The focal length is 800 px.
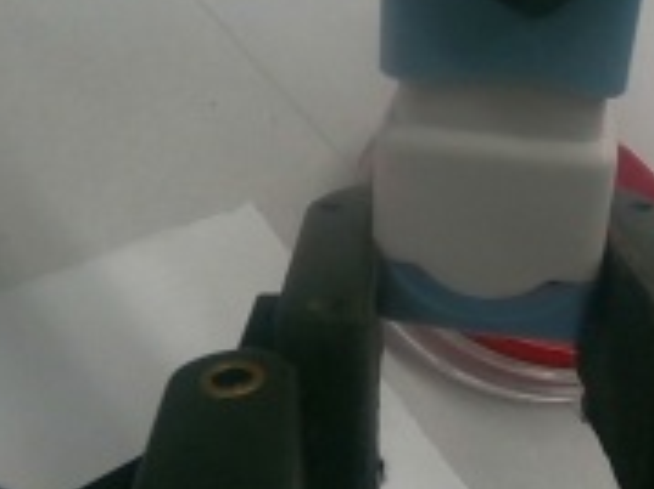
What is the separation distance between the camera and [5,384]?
0.146 m

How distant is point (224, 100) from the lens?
0.652ft

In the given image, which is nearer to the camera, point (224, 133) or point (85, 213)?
point (85, 213)

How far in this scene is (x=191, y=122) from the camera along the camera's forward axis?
0.630 ft

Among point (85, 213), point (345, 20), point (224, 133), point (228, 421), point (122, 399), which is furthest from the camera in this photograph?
point (345, 20)

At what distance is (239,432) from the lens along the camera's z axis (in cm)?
6.3

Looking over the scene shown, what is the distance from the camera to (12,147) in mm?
178

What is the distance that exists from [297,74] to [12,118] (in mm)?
69

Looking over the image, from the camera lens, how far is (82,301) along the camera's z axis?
0.519 feet

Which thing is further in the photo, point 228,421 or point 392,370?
point 392,370

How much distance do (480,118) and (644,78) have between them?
19.5 centimetres

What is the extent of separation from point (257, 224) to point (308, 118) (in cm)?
3.7

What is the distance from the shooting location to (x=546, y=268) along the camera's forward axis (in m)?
0.079

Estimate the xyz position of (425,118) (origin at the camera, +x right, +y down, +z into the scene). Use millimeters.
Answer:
(9, -11, 68)

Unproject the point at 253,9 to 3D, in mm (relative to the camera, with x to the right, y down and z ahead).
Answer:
(-20, -66, 223)

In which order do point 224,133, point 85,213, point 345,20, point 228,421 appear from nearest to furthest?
point 228,421
point 85,213
point 224,133
point 345,20

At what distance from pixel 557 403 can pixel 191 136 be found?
0.102 m

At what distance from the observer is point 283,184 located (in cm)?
18.6

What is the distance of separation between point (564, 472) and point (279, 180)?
89mm

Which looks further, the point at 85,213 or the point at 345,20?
the point at 345,20

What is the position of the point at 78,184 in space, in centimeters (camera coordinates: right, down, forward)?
(-5.2, -1.3, 17.5)

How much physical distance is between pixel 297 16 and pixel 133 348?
0.113 metres

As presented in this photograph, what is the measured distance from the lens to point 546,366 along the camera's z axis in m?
0.154
